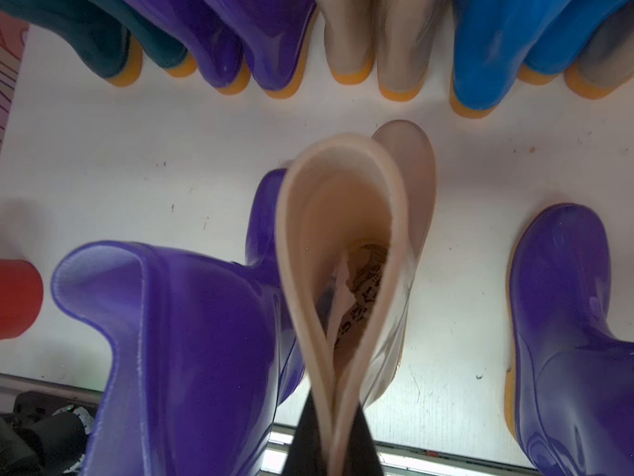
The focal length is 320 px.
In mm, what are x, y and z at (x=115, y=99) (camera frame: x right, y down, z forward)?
(-311, -201, 498)

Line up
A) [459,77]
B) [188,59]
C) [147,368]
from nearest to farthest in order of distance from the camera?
[147,368], [459,77], [188,59]

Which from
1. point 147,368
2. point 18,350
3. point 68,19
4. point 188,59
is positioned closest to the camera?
point 147,368

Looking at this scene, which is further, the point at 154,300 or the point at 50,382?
the point at 50,382

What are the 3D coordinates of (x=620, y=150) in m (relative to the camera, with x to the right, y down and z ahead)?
(0.348, -0.094, 0.335)

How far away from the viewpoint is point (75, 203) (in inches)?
19.35

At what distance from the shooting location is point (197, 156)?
45.5 cm

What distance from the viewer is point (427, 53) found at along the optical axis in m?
0.335

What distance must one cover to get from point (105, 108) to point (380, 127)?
0.426 meters

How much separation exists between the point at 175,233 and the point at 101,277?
0.314 metres

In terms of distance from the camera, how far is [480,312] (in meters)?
0.352

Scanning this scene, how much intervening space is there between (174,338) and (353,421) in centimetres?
9.7

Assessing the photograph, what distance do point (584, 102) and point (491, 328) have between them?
27.4cm

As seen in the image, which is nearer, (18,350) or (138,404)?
(138,404)

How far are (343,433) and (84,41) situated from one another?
53.5 cm

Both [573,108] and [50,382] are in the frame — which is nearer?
[573,108]

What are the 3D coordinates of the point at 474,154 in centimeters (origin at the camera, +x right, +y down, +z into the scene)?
(19.5, -9.6, 37.1)

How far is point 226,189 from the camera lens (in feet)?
1.440

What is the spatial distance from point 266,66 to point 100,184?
0.306 meters

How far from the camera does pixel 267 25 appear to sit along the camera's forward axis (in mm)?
318

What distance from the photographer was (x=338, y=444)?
2.81 inches

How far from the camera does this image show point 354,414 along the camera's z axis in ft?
0.260

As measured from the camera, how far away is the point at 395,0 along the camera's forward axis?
0.850ft
